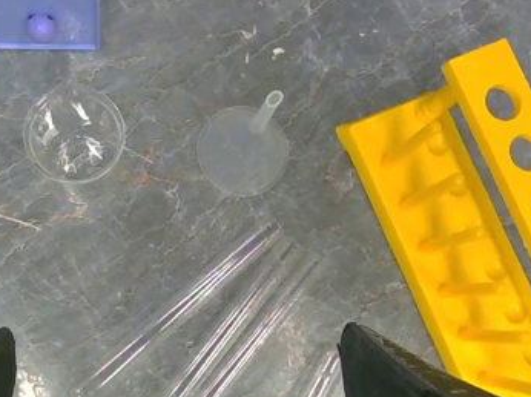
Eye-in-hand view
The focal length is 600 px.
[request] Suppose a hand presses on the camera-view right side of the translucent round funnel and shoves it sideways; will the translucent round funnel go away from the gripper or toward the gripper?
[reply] toward the gripper
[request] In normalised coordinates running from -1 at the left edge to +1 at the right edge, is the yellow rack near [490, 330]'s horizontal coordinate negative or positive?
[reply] positive
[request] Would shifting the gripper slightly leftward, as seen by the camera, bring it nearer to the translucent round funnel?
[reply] no
